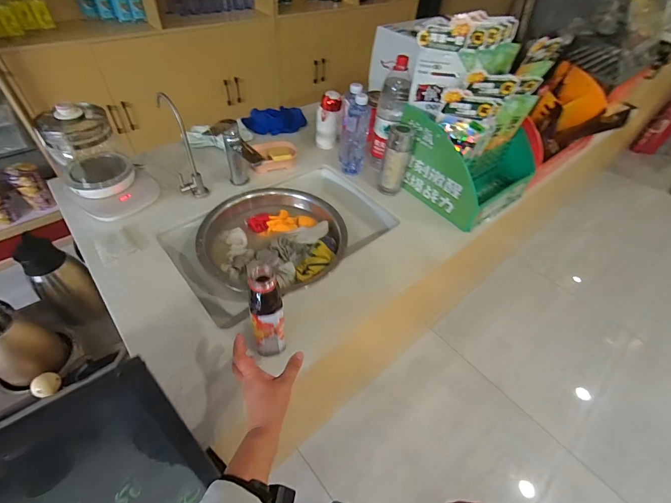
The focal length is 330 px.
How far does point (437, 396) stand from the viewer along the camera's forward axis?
1364 mm

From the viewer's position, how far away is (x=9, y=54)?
4.147ft

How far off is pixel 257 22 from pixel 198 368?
1.885m

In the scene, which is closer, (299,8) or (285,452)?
(285,452)

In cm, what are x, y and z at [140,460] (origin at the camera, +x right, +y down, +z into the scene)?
(-26.4, 28.3, 44.6)

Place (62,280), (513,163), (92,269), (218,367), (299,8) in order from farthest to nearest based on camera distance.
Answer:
(299,8) → (513,163) → (62,280) → (92,269) → (218,367)

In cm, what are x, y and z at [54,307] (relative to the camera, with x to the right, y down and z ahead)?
(-76.3, 15.1, 89.2)

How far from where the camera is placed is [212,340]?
61.9 cm

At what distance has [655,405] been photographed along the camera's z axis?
150.5 cm

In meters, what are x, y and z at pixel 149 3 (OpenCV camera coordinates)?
(-0.850, -1.138, 1.503)

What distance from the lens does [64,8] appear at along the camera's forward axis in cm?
142.8

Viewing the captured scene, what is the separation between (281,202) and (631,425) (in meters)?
1.844

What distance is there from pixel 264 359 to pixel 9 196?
1.811m

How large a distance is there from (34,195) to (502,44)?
2.080 metres

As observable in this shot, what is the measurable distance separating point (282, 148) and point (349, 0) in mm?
1795

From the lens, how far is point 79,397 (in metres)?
0.423

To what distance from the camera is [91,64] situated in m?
1.436

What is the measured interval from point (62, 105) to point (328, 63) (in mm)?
1900

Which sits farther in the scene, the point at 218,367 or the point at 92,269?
the point at 92,269

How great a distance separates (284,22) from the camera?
6.097ft

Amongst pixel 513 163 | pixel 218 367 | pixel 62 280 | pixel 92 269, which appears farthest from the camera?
pixel 513 163

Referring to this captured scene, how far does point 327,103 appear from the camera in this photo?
989 mm

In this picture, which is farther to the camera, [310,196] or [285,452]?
[285,452]
